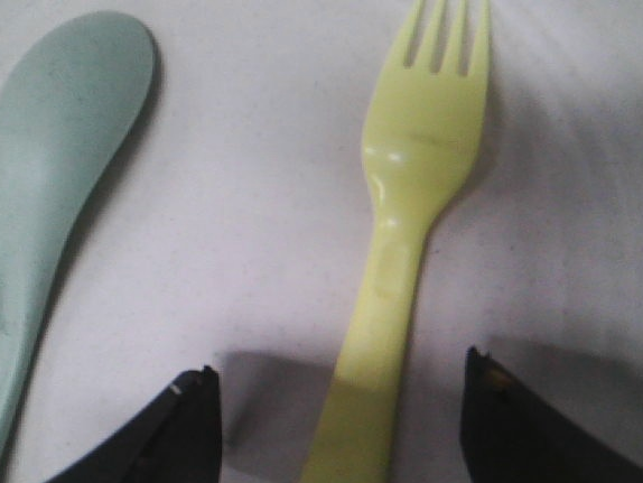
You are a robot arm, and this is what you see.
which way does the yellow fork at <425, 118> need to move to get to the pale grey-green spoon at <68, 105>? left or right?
left
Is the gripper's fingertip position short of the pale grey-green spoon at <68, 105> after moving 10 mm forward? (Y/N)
Y
